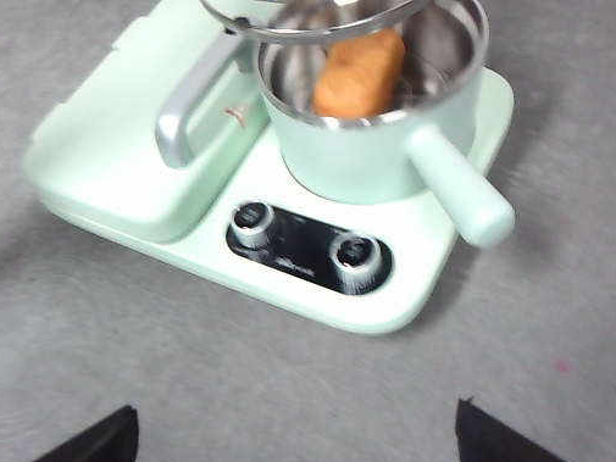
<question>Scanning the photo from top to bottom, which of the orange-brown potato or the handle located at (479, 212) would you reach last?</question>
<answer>the handle</answer>
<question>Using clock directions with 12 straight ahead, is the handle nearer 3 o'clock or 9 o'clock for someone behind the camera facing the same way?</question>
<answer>3 o'clock</answer>
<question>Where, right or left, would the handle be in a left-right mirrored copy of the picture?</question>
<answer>left</answer>
